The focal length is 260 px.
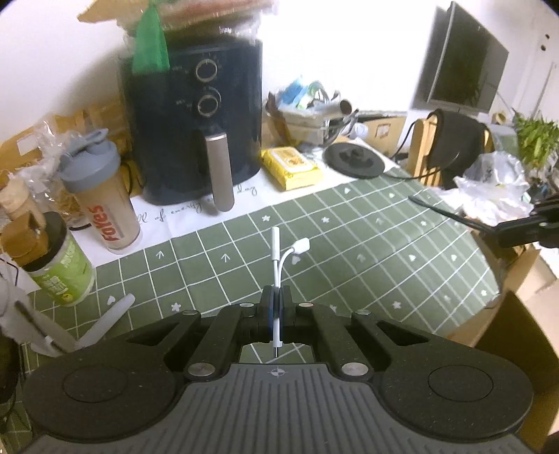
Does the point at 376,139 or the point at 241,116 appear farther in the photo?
the point at 376,139

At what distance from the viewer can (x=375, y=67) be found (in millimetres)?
824

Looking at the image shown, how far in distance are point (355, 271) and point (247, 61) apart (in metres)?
0.37

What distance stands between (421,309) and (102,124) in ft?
2.61

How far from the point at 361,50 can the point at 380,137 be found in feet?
1.42

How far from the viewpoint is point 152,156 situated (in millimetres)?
374

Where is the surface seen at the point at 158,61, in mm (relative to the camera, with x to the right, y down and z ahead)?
(-121, -175, 202)

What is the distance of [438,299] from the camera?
14.25 inches

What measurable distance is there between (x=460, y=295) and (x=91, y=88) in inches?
37.33

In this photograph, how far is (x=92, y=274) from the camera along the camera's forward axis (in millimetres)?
331

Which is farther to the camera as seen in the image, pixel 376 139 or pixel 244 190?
pixel 376 139

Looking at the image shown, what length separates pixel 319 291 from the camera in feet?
1.20

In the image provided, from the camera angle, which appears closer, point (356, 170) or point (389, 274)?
point (389, 274)

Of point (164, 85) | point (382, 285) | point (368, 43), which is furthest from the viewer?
point (368, 43)

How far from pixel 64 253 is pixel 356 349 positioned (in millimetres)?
364

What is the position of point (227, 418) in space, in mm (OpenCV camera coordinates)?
(-11, 40, 44)

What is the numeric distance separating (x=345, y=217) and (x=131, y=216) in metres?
0.38

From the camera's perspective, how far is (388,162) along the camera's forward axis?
62.8 cm

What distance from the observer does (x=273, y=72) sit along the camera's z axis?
0.70 meters

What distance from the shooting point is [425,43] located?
0.79 metres

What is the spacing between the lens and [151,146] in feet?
1.18

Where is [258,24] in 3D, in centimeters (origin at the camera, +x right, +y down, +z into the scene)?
(-2.8, -30.4, 28.9)

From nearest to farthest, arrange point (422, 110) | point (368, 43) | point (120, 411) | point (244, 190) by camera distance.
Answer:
point (120, 411)
point (244, 190)
point (368, 43)
point (422, 110)
